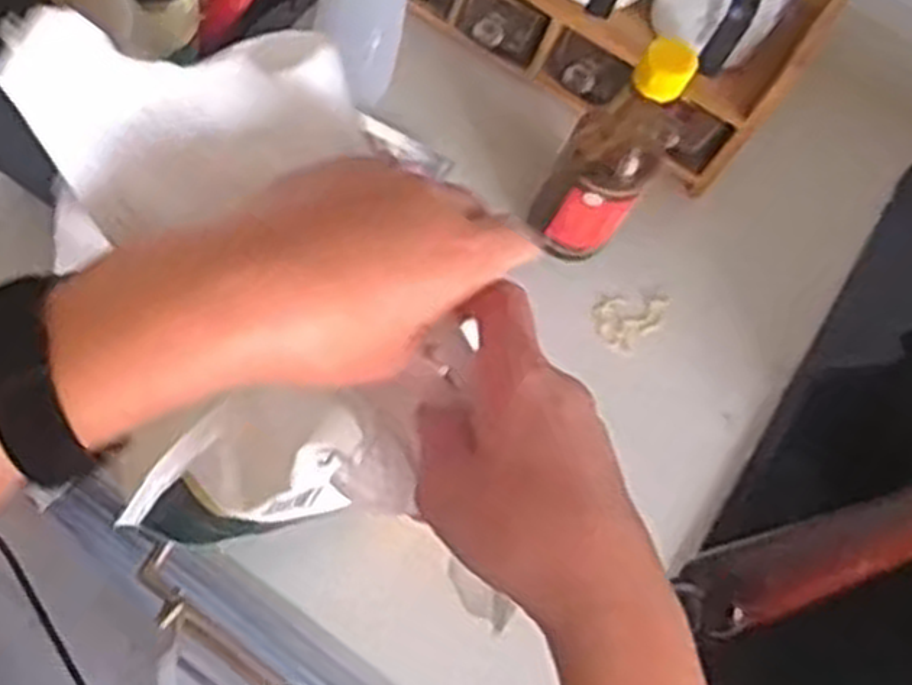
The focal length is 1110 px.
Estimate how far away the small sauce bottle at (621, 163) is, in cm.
68.4
